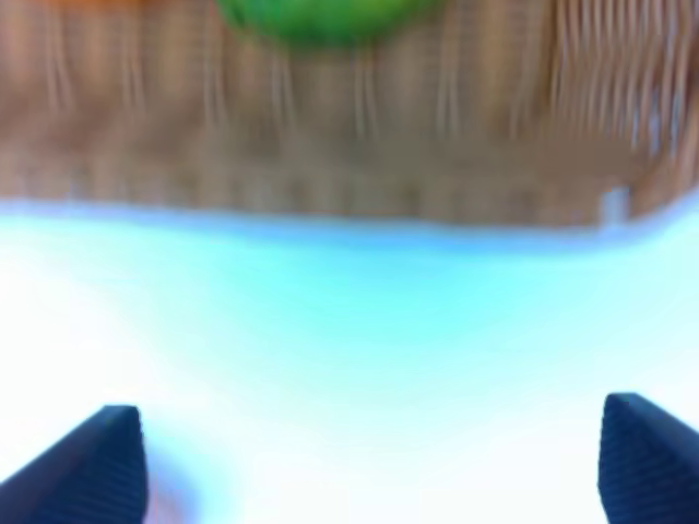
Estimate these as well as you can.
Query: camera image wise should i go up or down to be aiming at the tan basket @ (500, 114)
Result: Up, in the image.
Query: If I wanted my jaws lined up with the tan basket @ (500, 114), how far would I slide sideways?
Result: It's 4.9 centimeters to the right.
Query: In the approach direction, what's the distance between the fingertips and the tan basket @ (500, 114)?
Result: 13.1 centimeters in the pointing direction.
